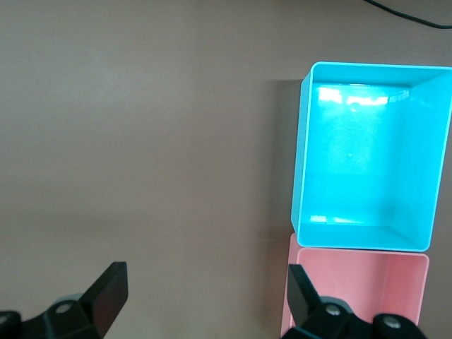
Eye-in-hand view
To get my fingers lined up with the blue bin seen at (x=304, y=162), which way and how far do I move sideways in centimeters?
That's 14.7 cm to the right.
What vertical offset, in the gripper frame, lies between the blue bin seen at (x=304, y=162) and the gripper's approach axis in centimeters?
Roughly 3.7 cm up.
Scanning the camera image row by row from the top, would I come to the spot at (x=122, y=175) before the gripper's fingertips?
Yes.
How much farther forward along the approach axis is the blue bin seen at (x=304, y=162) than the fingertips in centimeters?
31.8 cm more.
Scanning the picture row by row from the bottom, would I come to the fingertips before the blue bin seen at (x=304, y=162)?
Yes.
